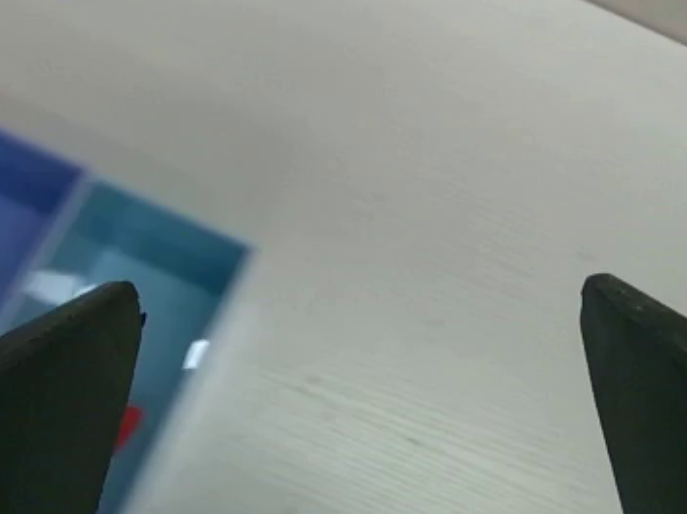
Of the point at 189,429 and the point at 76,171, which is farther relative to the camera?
the point at 189,429

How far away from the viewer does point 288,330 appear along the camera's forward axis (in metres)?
0.380

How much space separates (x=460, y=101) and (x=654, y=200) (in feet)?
0.419

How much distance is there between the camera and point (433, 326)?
15.46 inches

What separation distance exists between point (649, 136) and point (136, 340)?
38.2cm

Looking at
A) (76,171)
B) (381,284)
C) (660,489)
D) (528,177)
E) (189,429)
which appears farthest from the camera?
(528,177)

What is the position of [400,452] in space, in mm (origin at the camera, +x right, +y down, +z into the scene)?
(28, 93, 372)

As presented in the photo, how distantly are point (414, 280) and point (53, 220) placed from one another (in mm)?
179

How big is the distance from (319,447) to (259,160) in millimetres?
148

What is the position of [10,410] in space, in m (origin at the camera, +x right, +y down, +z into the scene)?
(-0.043, 0.020, 0.103)

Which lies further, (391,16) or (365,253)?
(391,16)

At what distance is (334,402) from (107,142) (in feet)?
0.569

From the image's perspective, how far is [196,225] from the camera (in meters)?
0.314

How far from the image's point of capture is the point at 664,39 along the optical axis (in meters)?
0.475

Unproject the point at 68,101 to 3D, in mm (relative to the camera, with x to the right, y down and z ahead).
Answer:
(-141, -80, 396)

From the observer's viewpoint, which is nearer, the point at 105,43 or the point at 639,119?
the point at 105,43

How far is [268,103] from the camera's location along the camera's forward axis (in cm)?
41.5

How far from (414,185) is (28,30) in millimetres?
220

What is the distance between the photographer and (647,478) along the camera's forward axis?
112 millimetres

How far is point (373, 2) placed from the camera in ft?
1.461

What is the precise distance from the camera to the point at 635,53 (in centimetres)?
46.8

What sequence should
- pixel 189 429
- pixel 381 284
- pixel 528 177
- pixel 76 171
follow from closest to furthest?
pixel 76 171 < pixel 189 429 < pixel 381 284 < pixel 528 177

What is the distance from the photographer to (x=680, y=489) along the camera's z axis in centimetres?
10.0
